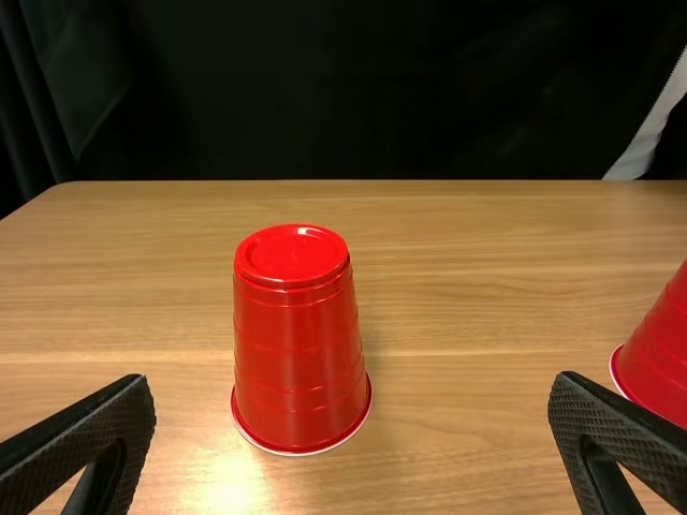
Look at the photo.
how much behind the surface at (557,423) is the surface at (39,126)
Approx. 52.6 cm

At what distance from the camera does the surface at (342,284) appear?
Approx. 21.9 cm

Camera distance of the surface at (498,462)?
Approx. 24.3 cm

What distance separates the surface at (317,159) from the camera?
Approx. 64.0 cm

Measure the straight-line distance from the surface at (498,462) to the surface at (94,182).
Approx. 61.9 cm

